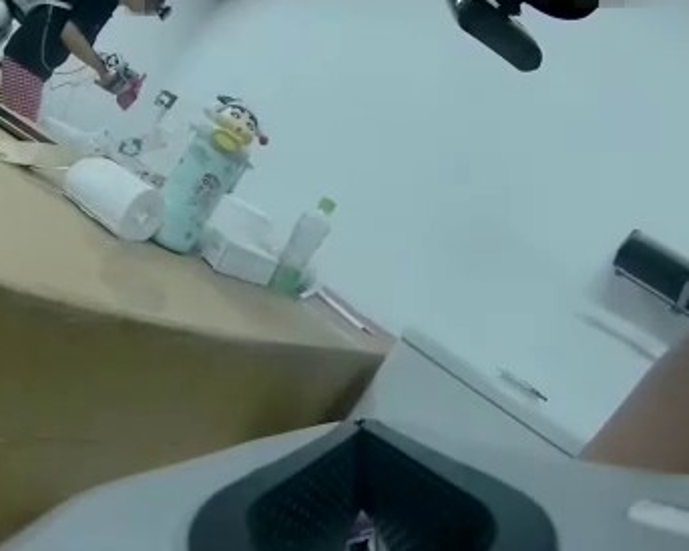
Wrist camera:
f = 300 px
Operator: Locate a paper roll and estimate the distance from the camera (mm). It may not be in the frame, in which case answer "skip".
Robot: [111, 196], 277 mm
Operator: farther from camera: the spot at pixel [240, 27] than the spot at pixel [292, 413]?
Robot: Yes
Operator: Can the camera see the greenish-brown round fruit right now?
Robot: No
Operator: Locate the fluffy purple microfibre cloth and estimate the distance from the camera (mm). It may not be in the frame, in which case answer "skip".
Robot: skip
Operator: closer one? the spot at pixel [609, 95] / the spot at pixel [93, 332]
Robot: spot at pixel [93, 332]
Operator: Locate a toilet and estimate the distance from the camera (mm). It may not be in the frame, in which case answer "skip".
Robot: skip
